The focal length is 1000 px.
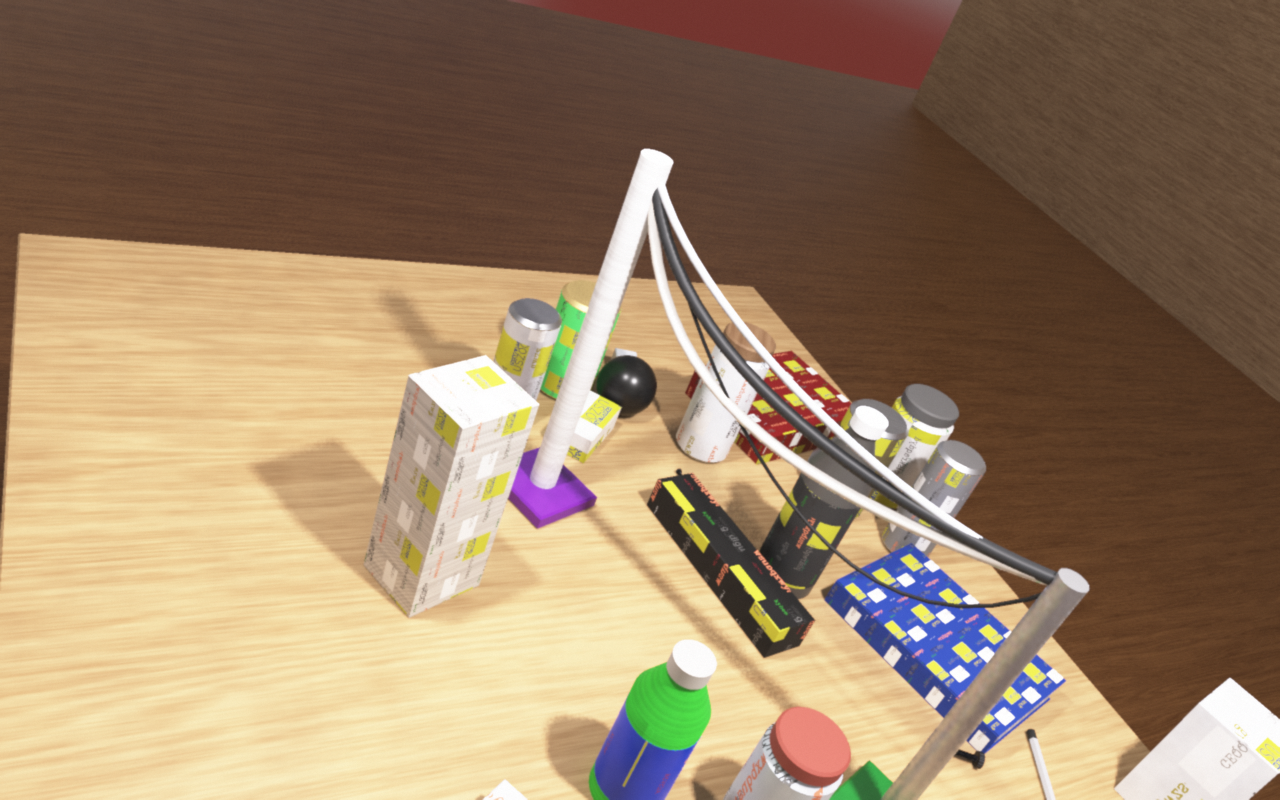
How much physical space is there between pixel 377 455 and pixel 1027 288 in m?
3.639

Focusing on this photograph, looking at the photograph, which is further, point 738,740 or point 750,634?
point 750,634

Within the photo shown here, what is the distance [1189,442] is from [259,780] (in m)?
3.405

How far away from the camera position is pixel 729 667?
85.8 centimetres

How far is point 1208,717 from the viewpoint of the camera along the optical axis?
0.819 metres

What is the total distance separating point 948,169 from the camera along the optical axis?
5104 millimetres

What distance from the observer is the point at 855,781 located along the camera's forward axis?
0.784m

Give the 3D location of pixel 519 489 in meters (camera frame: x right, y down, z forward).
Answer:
(-0.112, 0.083, 0.933)

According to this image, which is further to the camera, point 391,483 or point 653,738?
point 391,483

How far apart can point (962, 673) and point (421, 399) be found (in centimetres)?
54.7

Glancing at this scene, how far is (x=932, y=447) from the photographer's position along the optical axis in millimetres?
1077

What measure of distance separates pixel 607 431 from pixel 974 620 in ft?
1.351

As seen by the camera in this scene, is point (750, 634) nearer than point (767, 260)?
Yes

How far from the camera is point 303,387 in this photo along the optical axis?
0.974m

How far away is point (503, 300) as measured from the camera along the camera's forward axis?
48.32 inches

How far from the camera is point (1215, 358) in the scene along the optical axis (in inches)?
161.37

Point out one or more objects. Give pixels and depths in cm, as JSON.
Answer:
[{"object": "box", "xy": [593, 426], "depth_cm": 102.2}, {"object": "can", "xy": [941, 489], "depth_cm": 100.5}]

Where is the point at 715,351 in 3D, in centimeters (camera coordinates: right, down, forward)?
(7.8, -5.0, 103.1)
